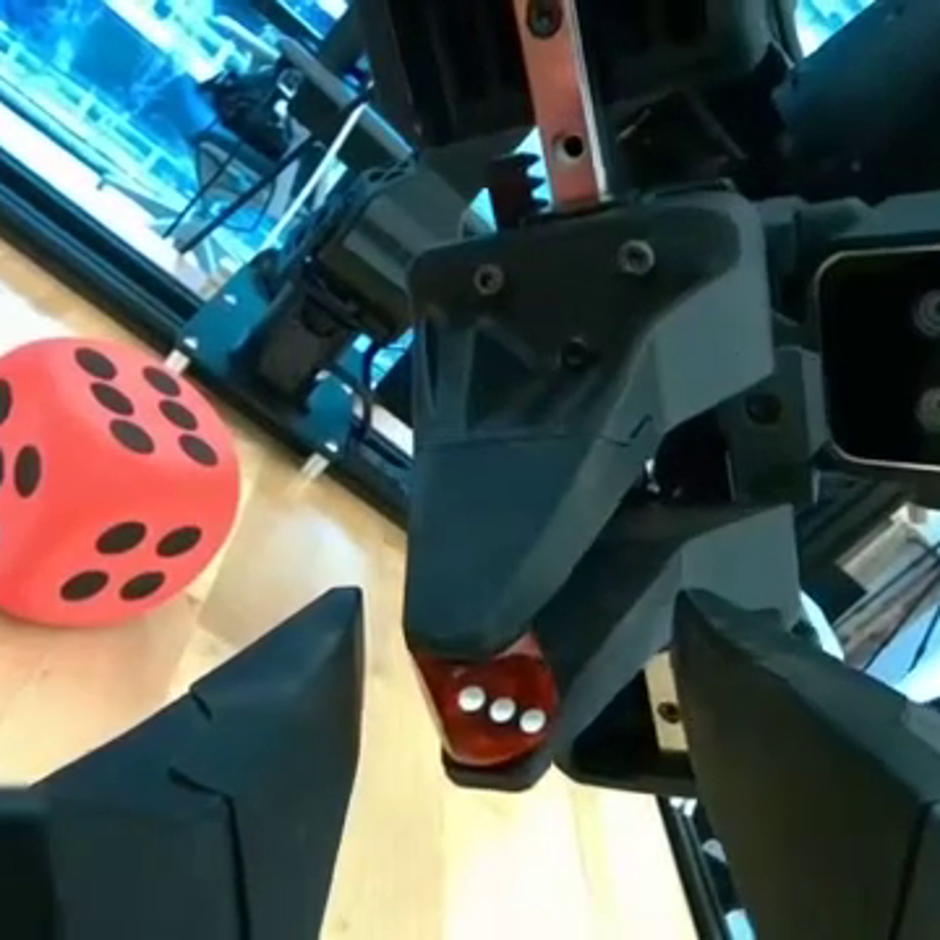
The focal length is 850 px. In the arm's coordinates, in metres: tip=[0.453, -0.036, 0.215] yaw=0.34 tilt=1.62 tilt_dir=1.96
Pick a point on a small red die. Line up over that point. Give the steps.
Small red die: pixel (486, 711)
Going straight down, the gripper lands at: (511, 626)
Offset right in the picture ≈ 0.005 m (measured in the arm's xy plane; from this camera angle, the point appears left of the landing spot)
Offset up in the picture ≈ 0.000 m
Picture right, in the arm's axes = (cos(yaw), sin(yaw)) = (cos(0.34), sin(0.34)) = (0.943, 0.333)
Picture up, in the arm's axes = (-sin(yaw), cos(yaw)) = (-0.333, 0.943)
Move = offset right · picture right + offset up · picture up = 0.005 · (0.943, 0.333) + 0.000 · (-0.333, 0.943) = (0.005, 0.002) m
Goal = tip + move = (0.453, -0.036) + (0.005, 0.002) = (0.458, -0.034) m
Distance to move = √(0.005² + 0.002²) = 0.005 m
Already lined up (within 0.02 m)? 0.005 < 0.02, so yes
